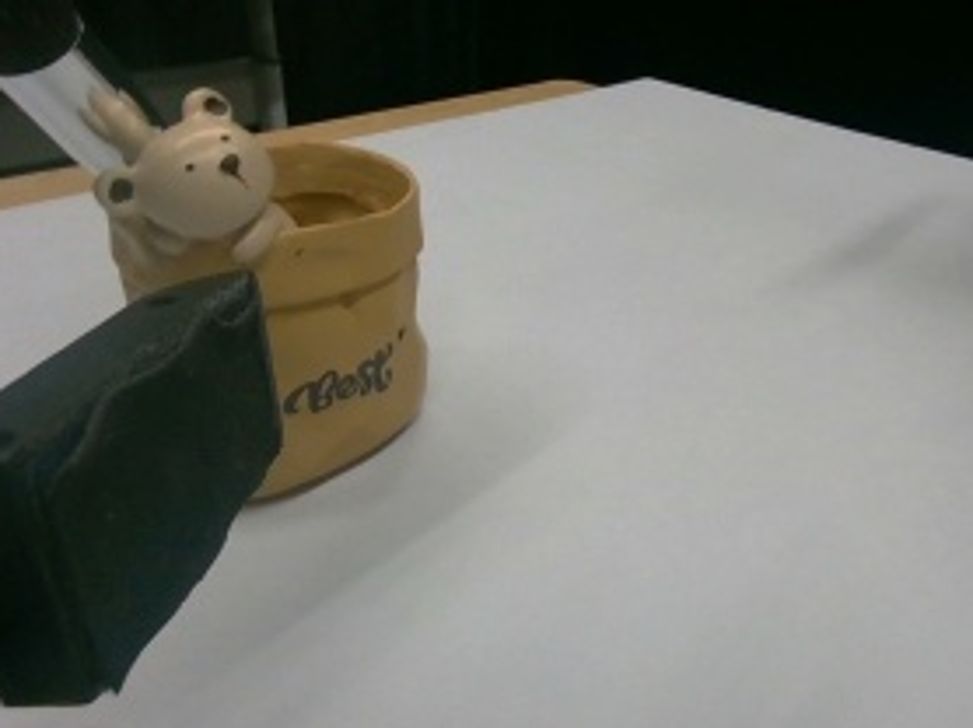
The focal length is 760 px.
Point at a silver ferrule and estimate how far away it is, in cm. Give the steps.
Pixel: (50, 92)
Endpoints: (46, 128), (100, 74)
Size in the image = sqrt((100 - 46)^2 + (128 - 74)^2) = 76 px
Real size: about 1.6 cm
Depth = focal length * real size / size in the image = 760 * 1.6 / 76 = 16.0 cm
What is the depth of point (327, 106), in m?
2.325
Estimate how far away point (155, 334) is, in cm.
7.1
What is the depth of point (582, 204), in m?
0.428
